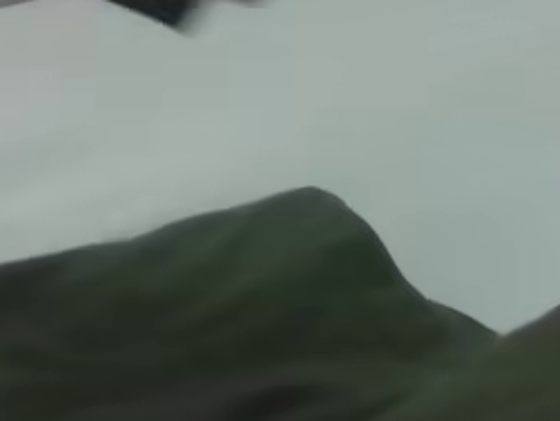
<question>How far off is point x=255, y=71 from whoever took this picture?
(a) 742 mm (b) 371 mm</question>
<answer>(a) 742 mm</answer>
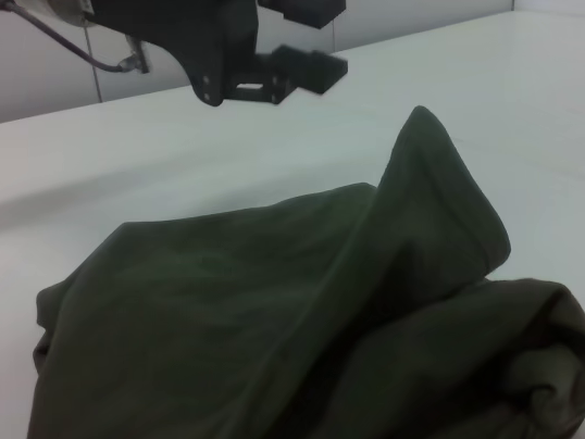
<question>How far off is point x=426, y=41 from whoever took this picture?
(a) 1078 mm (b) 1952 mm</question>
<answer>(a) 1078 mm</answer>
